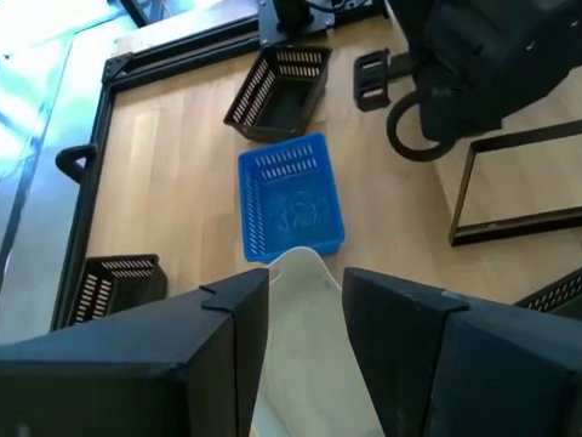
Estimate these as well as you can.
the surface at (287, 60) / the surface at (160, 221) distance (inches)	13.2
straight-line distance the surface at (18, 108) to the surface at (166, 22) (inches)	96.4
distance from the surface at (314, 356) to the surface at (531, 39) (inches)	13.2
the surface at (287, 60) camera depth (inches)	25.8
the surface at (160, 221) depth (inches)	22.8
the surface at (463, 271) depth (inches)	16.9
